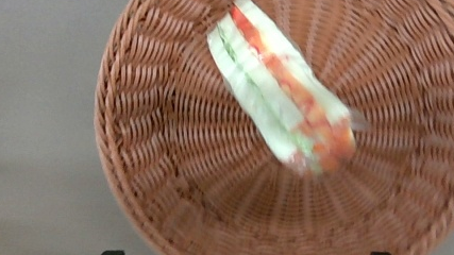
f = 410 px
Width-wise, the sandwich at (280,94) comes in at 48 millimetres.
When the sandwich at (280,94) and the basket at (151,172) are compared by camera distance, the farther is the basket.
